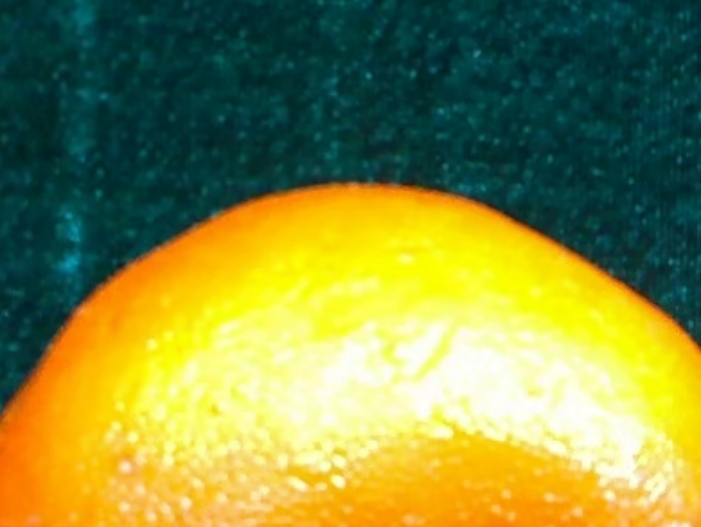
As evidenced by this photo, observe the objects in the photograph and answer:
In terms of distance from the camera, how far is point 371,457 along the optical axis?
0.236 ft

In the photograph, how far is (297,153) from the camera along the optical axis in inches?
5.21

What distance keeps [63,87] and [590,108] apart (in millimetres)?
64

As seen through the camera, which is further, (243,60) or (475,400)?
(243,60)

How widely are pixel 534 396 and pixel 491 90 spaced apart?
6.7 cm

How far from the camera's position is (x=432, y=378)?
0.074 m

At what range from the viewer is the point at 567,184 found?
13.6 cm

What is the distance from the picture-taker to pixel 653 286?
138 millimetres

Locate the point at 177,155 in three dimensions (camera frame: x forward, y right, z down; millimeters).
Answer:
(130, -21, -13)

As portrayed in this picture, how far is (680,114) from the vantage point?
0.451 feet

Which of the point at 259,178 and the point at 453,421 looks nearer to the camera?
the point at 453,421

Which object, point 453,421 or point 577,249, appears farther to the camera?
point 577,249

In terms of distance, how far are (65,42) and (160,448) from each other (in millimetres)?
71

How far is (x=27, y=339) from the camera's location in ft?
0.423

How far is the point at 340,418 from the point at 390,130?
6.7 cm

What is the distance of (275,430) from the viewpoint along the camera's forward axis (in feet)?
0.237

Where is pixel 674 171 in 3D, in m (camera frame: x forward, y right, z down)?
(0.138, 0.040, -0.011)

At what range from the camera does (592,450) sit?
74 millimetres

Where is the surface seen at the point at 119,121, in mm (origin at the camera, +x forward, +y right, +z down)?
(129, -27, -17)

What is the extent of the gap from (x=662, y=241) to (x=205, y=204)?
2.24 inches
